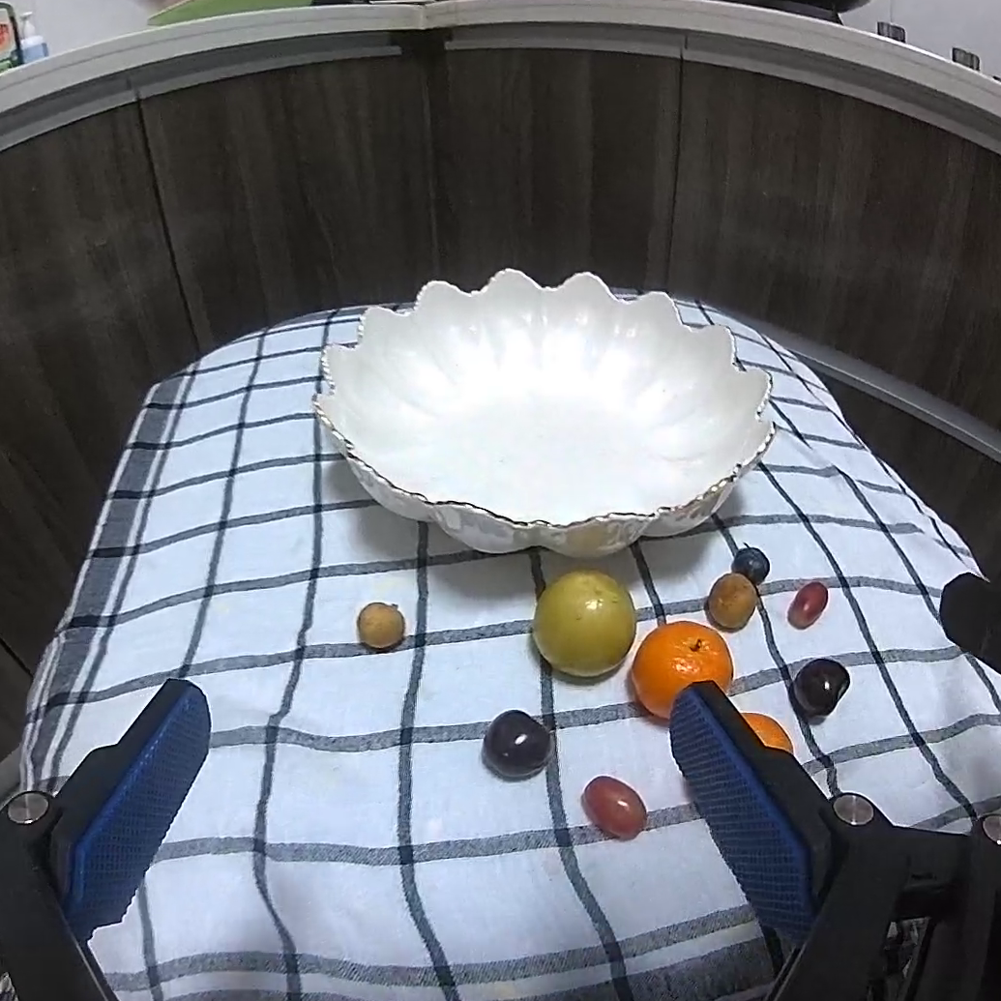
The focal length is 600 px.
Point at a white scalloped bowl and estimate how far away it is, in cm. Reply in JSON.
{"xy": [512, 414], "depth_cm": 41.7}
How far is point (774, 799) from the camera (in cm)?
6.8
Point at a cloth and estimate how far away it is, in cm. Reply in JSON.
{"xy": [350, 916], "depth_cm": 18.9}
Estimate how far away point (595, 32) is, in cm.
51.3
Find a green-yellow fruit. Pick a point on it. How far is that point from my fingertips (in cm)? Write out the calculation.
Where the fingertips would meet: at (434, 674), depth: about 13.1 cm
Green-yellow fruit: at (587, 623), depth: about 24.7 cm
Ahead = object depth - fingertip depth = 24.7 - 13.1 = 11.6 cm
Right of the fingertips: about 6.5 cm
Down from the fingertips: about 1.0 cm
Total distance = sqrt(ahead^2 + right^2 + down^2) = sqrt(11.6^2 + 6.5^2 + 1.0^2) = 13.3 cm
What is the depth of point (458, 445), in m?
0.39
